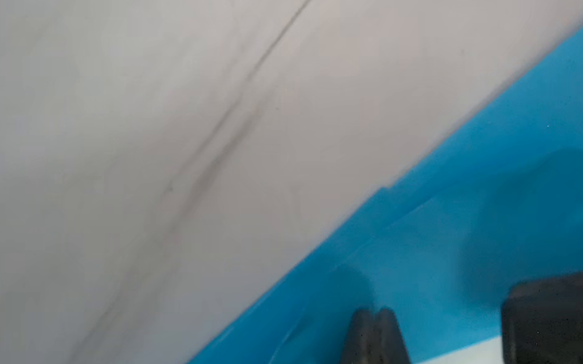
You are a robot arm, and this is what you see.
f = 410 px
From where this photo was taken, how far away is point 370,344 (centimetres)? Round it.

9 cm

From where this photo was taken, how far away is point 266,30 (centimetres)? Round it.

9 cm

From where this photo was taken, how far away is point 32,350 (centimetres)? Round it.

9 cm

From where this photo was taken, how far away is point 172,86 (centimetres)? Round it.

9 cm

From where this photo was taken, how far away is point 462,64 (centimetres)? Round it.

10 cm

